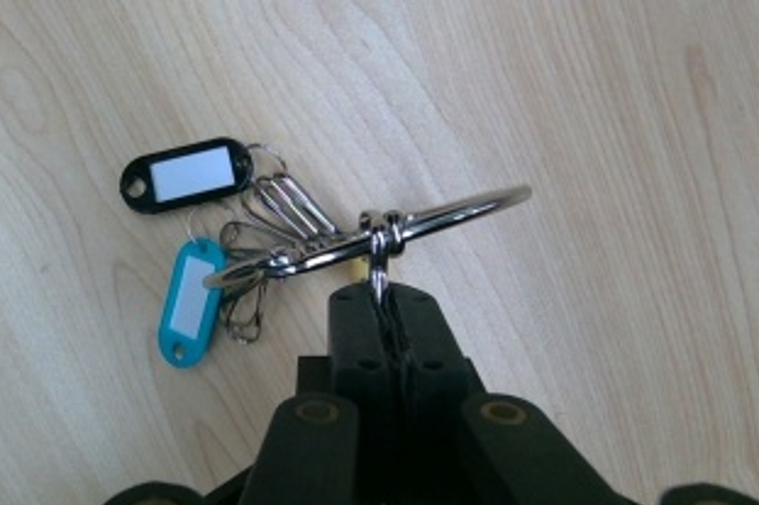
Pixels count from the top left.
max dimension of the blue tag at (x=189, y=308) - 4.7 cm
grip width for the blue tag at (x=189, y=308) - 1.9 cm
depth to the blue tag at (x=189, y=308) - 18.9 cm
